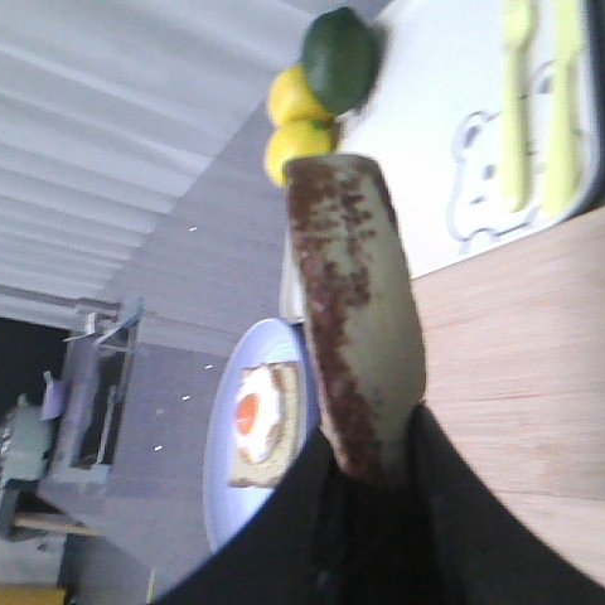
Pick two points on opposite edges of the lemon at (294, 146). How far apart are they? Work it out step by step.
True size ≈ 7.4 cm
Endpoints: (265, 168), (326, 123)
Size in pixels = √((326 − 265)² + (168 − 123)²) = 76 px
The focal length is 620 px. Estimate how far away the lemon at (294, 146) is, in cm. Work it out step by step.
Distance = focal length × true size / size in pixels = 620 × 7.4 / 76 = 60.4 cm
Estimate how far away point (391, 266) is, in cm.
9.7
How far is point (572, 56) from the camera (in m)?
0.348
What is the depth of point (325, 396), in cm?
9.3
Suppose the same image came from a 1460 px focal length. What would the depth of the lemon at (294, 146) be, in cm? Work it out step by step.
Distance = focal length × true size / size in pixels = 1460 × 7.4 / 76 = 142.2 cm
